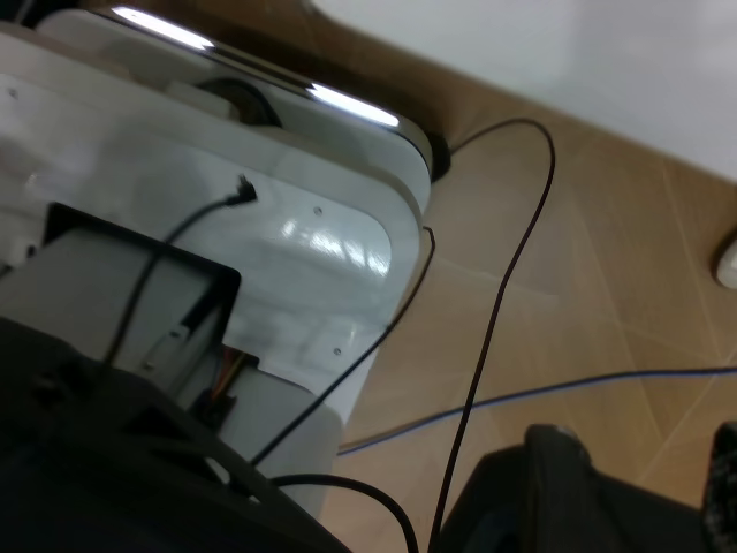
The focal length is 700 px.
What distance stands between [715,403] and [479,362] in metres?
0.363

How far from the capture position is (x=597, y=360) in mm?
1052

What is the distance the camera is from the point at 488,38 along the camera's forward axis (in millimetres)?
330

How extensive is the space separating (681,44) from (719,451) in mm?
249

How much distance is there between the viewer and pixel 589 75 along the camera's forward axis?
1.083 ft

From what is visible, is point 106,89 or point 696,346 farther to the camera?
point 696,346

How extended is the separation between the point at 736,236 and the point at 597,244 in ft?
0.586

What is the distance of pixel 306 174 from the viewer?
42.6 centimetres

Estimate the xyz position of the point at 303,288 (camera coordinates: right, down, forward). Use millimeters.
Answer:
(-41, 4, 485)

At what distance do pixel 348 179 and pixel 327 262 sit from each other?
6.4 centimetres

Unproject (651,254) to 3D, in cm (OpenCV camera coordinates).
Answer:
(39.7, -3.9, 97.1)

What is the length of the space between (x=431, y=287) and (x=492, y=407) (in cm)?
24.1

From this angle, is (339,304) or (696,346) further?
(696,346)

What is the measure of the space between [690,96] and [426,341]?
75.1cm

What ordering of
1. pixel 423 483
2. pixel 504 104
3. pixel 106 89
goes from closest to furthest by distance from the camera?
pixel 106 89 < pixel 504 104 < pixel 423 483

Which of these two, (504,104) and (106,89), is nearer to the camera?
(106,89)

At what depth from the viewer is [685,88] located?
0.327 meters

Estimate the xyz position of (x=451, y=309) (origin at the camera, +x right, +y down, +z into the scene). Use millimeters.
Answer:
(132, 39, 1027)

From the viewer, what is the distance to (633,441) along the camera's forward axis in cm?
111.0

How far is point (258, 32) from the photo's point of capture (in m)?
0.886

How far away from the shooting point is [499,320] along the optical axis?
3.389ft

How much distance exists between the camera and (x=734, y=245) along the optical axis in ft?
3.063

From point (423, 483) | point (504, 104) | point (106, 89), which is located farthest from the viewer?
point (423, 483)
